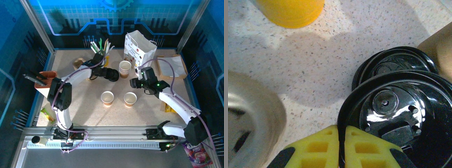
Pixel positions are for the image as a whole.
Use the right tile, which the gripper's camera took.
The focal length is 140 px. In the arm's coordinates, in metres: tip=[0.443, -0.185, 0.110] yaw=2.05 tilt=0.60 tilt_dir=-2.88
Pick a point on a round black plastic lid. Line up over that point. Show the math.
Round black plastic lid: pixel (392, 115)
Spot straight below the gripper: (332, 116)
Offset right in the image: about 0.038 m
Offset up in the image: about 0.012 m
Image right, in the arm's axes = (cos(yaw), sin(yaw)) = (cos(2.05), sin(2.05)) = (-0.461, 0.887)
Image up, in the arm's axes = (-sin(yaw), cos(yaw)) = (-0.887, -0.461)
Move = offset right * image right + offset up * image up = 0.038 * (-0.461, 0.887) + 0.012 * (-0.887, -0.461) = (-0.028, 0.028) m
New position = tip + move = (0.443, -0.185) + (-0.028, 0.028) = (0.415, -0.157) m
Length of the move = sqrt((-0.028)^2 + 0.028^2) = 0.040 m
Lined up before moving (within 0.02 m)? 0.040 >= 0.02, so no
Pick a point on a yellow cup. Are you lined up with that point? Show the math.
Yellow cup: pixel (291, 10)
Spot straight below the gripper: (332, 116)
Offset right in the image: about -0.051 m
Offset up in the image: about 0.122 m
Image right, in the arm's axes = (cos(yaw), sin(yaw)) = (cos(2.05), sin(2.05)) = (-0.461, 0.887)
Image up, in the arm's axes = (-sin(yaw), cos(yaw)) = (-0.887, -0.461)
Move = offset right * image right + offset up * image up = -0.051 * (-0.461, 0.887) + 0.122 * (-0.887, -0.461) = (-0.085, -0.101) m
New position = tip + move = (0.443, -0.185) + (-0.085, -0.101) = (0.358, -0.286) m
Length of the move = sqrt((-0.085)^2 + (-0.101)^2) = 0.132 m
Lined up (within 0.02 m)? 0.132 >= 0.02, so no
